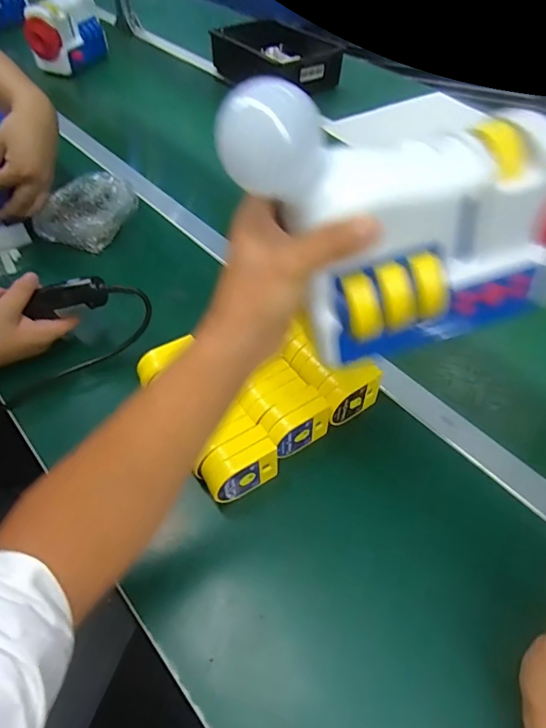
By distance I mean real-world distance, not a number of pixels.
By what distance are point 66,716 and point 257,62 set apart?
124.0cm

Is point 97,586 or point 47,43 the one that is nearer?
point 97,586

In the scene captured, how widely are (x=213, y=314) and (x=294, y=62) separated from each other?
0.944 meters

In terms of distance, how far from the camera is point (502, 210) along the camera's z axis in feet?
0.996

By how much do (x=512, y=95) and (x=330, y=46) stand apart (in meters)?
0.459

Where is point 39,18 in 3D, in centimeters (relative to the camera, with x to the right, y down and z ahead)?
(-50.8, -75.2, 100.9)

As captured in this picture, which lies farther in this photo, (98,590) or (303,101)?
(98,590)

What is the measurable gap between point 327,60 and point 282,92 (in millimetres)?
947

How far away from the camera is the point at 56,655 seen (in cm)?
27.3

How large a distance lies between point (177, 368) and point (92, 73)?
1.187m

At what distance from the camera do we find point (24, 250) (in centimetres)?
70.4

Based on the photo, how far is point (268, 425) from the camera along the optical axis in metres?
0.468

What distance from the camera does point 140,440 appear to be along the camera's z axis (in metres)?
0.309

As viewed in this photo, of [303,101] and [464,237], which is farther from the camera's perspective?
[464,237]

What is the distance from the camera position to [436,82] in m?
1.193

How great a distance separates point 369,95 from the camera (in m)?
1.128

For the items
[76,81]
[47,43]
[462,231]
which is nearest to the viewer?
[462,231]

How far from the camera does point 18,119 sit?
60.8 cm

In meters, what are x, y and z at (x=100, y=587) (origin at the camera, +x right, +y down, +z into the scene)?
(-0.123, 0.160, 0.331)

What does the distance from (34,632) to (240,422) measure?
247 millimetres

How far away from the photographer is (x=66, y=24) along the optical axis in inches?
41.72

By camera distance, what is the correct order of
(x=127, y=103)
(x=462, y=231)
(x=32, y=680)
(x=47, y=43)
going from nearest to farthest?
(x=32, y=680) < (x=462, y=231) < (x=47, y=43) < (x=127, y=103)

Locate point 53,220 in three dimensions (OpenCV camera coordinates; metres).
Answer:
(-0.340, -0.223, 0.720)
